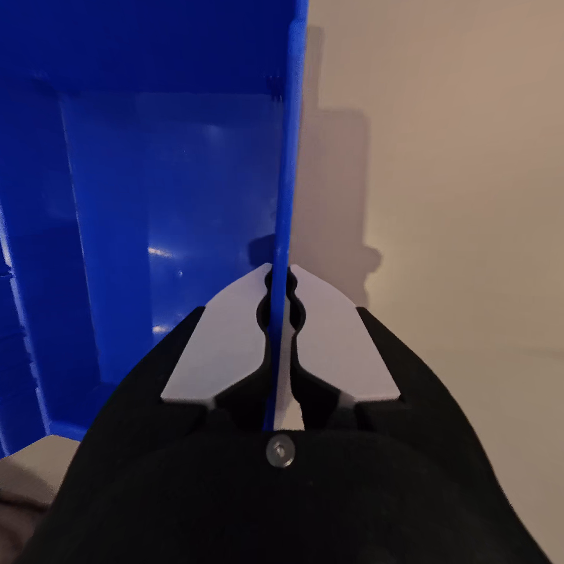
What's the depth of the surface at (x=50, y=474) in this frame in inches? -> 12.6
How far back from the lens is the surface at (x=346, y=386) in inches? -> 2.6
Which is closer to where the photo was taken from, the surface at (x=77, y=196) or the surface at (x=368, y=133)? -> surface at (x=368, y=133)
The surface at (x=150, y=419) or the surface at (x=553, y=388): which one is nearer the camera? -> surface at (x=150, y=419)
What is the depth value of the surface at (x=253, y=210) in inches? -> 7.1
